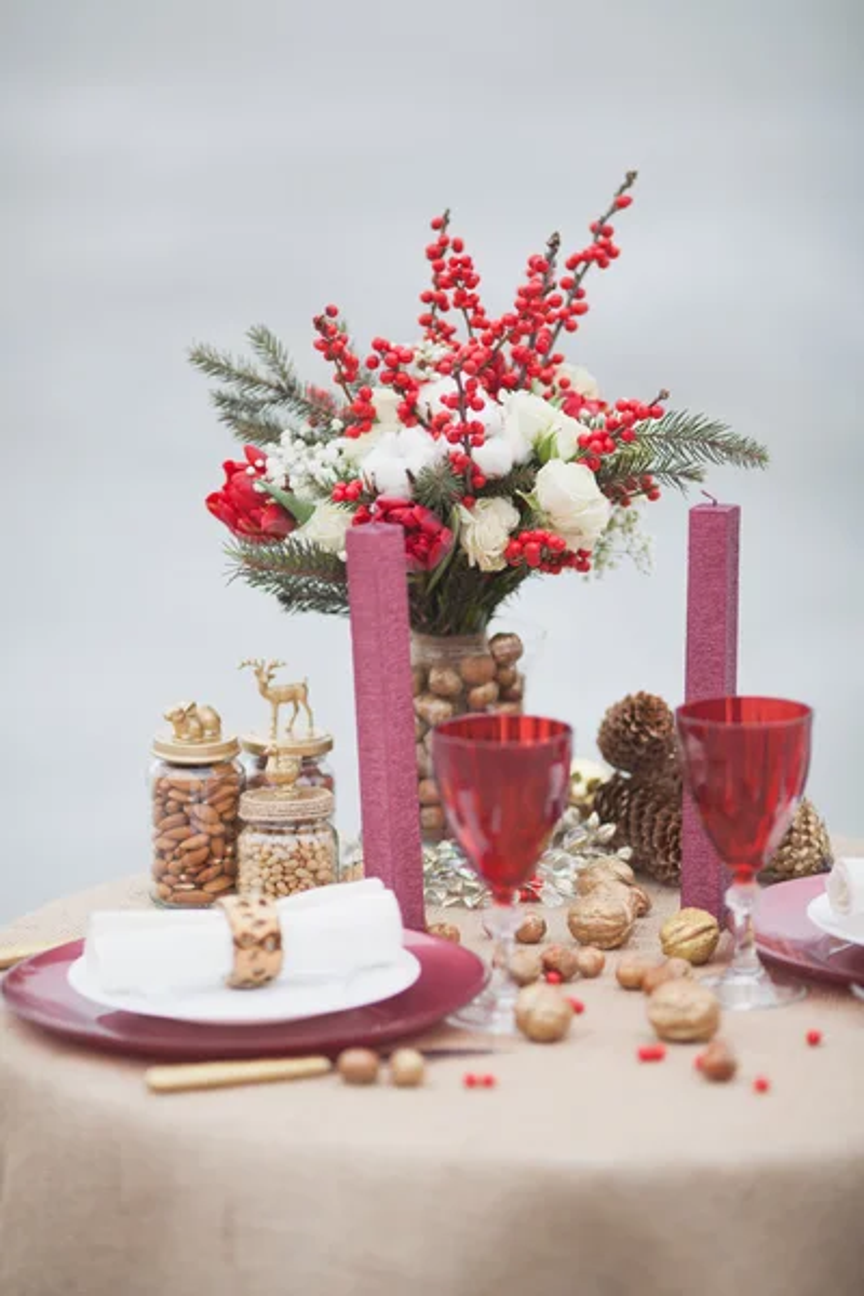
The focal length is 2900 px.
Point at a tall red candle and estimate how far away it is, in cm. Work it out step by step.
Position in the image: (711, 672)
Endpoints: (698, 906), (716, 504)
Span in the image = √((716 − 698)² + (906 − 504)²) = 402 px
Physical span ≈ 24.3 cm
Depth = focal length × physical span / span in the image = 2900 × 24.3 / 402 = 175.3 cm
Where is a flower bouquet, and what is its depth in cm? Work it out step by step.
Position in the image: (450, 459)
Endpoints: (230, 549), (664, 394)
Span in the image = √((664 − 230)² + (549 − 394)²) = 461 px
Physical span ≈ 30.4 cm
Depth = focal length × physical span / span in the image = 2900 × 30.4 / 461 = 191.2 cm
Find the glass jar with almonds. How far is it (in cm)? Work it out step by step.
Position in the image: (195, 811)
Endpoints: (191, 908), (195, 705)
Span in the image = √((195 − 191)² + (908 − 705)²) = 203 px
Physical span ≈ 12.8 cm
Depth = focal length × physical span / span in the image = 2900 × 12.8 / 203 = 182.9 cm
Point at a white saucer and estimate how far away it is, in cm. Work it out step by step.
Position in the image: (255, 999)
Endpoints: (83, 994), (415, 977)
Span in the image = √((415 − 83)² + (994 − 977)²) = 332 px
Physical span ≈ 17.8 cm
Depth = focal length × physical span / span in the image = 2900 × 17.8 / 332 = 155.5 cm
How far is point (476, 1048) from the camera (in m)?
1.552
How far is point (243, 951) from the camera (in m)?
1.557
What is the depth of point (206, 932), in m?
1.558
